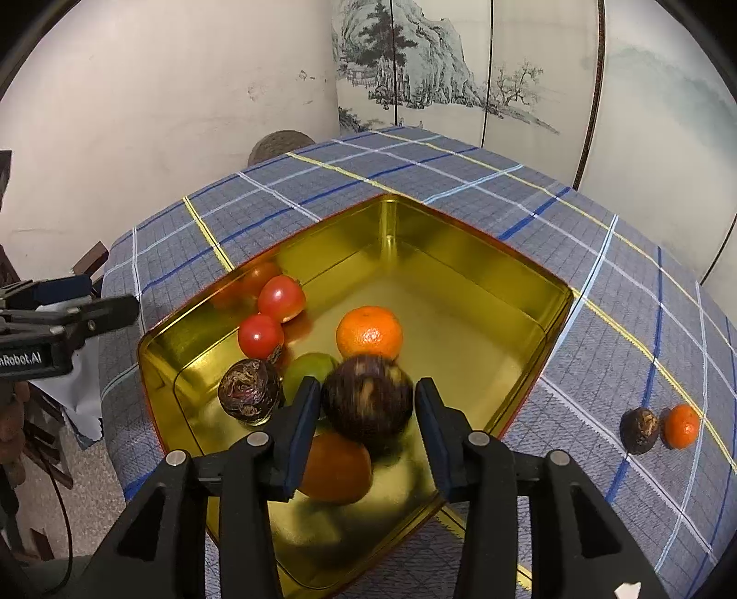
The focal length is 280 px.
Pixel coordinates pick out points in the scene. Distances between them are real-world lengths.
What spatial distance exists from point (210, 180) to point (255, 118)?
0.439m

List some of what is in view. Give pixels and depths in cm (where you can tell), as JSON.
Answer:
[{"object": "painted folding screen", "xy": [461, 60]}, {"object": "green fruit", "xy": [309, 369]}, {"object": "orange tangerine", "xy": [369, 332], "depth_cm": 15.7}, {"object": "orange fruit", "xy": [339, 468], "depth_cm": 11.0}, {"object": "small tangerine", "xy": [682, 426]}, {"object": "blurred dark brown fruit", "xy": [369, 401], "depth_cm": 10.1}]

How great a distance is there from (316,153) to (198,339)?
0.432 meters

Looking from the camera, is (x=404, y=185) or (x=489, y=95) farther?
(x=489, y=95)

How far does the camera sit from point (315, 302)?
0.708ft

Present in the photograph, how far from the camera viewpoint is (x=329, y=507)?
123 millimetres

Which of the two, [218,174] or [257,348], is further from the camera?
[218,174]

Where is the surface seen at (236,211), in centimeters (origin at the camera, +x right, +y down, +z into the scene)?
(-17.3, -13.6, 33.3)

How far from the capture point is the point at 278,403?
0.489 ft

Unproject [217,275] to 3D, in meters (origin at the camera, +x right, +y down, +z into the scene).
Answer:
(-0.145, -0.037, 0.247)

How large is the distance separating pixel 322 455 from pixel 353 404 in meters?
0.035

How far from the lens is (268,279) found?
0.197 m

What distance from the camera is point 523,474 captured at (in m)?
0.061

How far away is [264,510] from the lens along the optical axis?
0.052m

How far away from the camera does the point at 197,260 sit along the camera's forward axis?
0.268 m

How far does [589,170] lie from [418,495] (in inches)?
34.00

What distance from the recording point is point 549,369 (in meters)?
0.167

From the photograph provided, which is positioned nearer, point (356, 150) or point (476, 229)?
point (476, 229)
